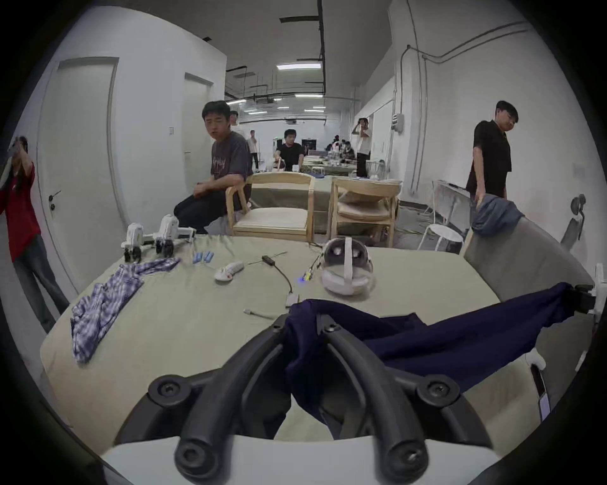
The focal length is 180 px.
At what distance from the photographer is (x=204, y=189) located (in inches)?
43.83

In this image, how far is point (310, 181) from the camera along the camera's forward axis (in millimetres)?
1157

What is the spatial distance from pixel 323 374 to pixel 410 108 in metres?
3.928

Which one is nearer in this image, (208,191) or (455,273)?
(455,273)

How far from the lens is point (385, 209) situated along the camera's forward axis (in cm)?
149.4

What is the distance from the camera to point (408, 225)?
7.948 feet

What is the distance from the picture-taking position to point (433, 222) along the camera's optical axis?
2.591m

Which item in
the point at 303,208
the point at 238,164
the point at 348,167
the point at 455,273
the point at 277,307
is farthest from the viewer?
the point at 348,167

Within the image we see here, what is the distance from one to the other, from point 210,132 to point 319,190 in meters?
1.135

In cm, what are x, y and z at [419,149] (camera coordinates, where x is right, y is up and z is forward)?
(216.7, 176.5, 262.0)

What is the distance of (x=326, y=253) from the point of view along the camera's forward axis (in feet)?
2.224

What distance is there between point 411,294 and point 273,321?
1.583ft

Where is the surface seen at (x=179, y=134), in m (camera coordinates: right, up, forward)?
(-1.720, 1.513, 1.803)

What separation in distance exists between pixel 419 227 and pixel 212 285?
110.20 inches

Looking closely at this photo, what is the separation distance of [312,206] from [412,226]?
2.123 meters

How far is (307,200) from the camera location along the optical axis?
1789 mm

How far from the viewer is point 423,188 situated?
2.949 meters

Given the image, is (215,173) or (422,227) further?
(422,227)

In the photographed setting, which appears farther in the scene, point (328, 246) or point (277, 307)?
point (328, 246)

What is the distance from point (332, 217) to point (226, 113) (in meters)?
1.133

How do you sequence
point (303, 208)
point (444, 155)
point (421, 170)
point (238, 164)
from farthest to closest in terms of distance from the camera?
point (421, 170), point (444, 155), point (303, 208), point (238, 164)

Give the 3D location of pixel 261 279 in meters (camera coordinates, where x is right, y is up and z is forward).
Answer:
(-0.153, -0.131, 0.627)

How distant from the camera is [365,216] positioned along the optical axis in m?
1.380
